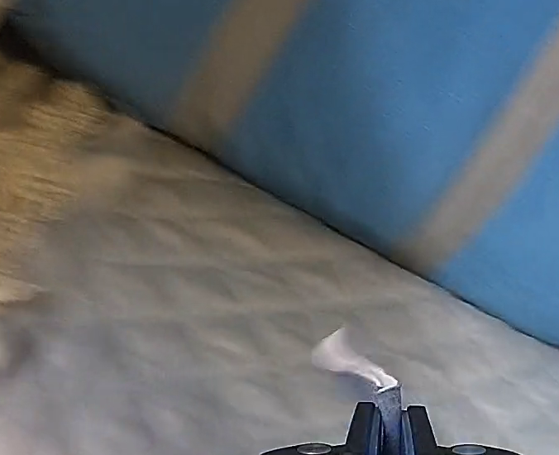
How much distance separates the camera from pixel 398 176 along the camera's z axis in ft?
1.45

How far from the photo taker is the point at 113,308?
338 millimetres

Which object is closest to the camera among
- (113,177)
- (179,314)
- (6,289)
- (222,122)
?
(6,289)

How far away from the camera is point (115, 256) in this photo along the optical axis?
0.37 meters

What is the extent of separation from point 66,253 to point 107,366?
0.08 meters

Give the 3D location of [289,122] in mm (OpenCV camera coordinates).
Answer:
(6, -74, 435)

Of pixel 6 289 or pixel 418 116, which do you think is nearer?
pixel 6 289

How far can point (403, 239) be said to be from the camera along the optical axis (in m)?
0.47

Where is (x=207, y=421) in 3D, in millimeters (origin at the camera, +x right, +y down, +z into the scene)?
(-39, 99, 307)

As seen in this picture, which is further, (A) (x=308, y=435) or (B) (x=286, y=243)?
(B) (x=286, y=243)

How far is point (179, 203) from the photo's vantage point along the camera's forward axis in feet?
1.41

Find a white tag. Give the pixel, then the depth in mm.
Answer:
(345, 361), 384 mm

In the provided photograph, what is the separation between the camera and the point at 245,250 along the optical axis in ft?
1.40

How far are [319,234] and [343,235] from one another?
0.03 m

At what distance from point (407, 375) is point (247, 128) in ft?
0.68

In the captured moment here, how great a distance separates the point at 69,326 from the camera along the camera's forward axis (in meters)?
0.31

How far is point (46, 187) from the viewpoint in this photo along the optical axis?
1.191 feet

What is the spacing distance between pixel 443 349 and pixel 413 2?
9.84 inches
